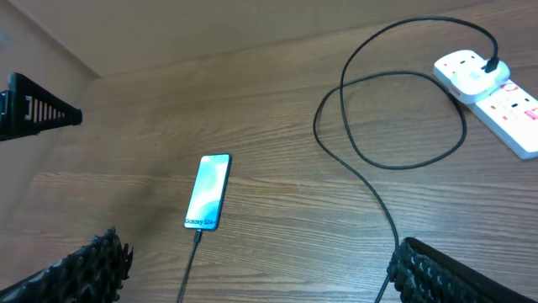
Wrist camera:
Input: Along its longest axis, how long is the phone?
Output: I make the phone about 15.5 centimeters.
